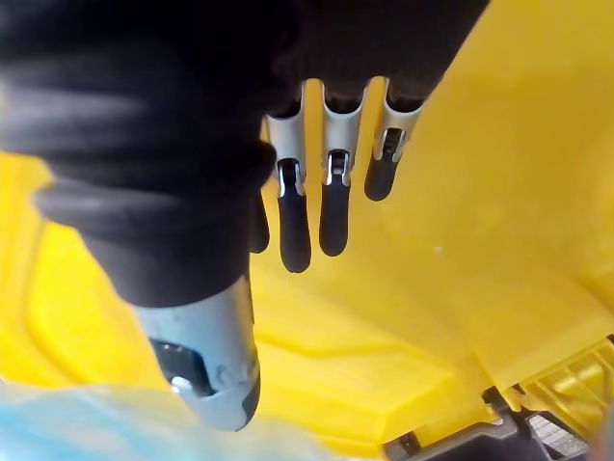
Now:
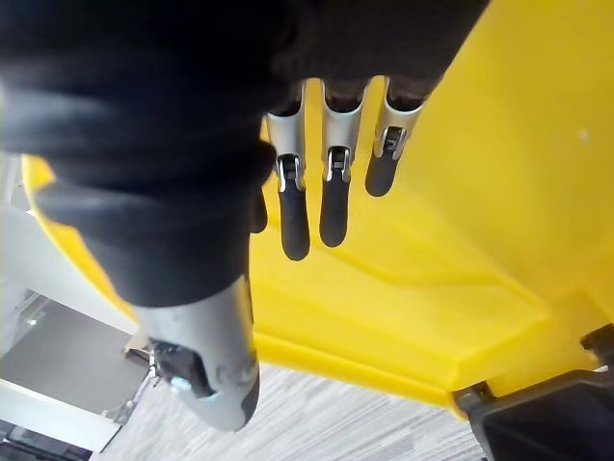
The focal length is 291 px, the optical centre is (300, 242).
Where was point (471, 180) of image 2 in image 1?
[408, 279]
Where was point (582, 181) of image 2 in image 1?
[505, 272]
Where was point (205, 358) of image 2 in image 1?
on the gripper
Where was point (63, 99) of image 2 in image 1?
on the gripper
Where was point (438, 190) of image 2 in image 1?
[379, 289]
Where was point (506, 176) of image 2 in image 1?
[438, 272]
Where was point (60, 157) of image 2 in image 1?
on the gripper
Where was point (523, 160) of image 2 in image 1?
[452, 260]
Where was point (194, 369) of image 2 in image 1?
on the gripper
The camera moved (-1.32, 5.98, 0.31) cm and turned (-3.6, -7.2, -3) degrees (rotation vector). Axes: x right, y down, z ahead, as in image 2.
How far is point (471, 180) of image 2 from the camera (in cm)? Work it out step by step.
In image 1: (408, 279)
Lens distortion: small
Without the rotation = (408, 279) rotated by (3.6, 7.2, 3) degrees = (449, 269)
Shift in y = 269 − 180 = 89 px
Pixels from centre = 269 − 242 = 27 px
Depth = (focal length × move down − pixels from centre × move ahead) ÷ shift = (291 × 5.98 − 27 × 0.31) ÷ 89 = (1740.18 − 8.37) ÷ 89 = 1731.81 ÷ 89 = 19.5 cm
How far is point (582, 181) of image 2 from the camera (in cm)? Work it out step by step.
In image 1: (505, 272)
Lens distortion: small
Without the rotation = (505, 272) rotated by (3.6, 7.2, 3) degrees = (562, 269)
Shift in y = 269 − 181 = 88 px
Pixels from centre = 269 − 242 = 27 px
Depth = (focal length × move down − pixels from centre × move ahead) ÷ shift = (291 × 5.98 − 27 × 0.31) ÷ 88 = (1740.18 − 8.37) ÷ 88 = 1731.81 ÷ 88 = 19.7 cm
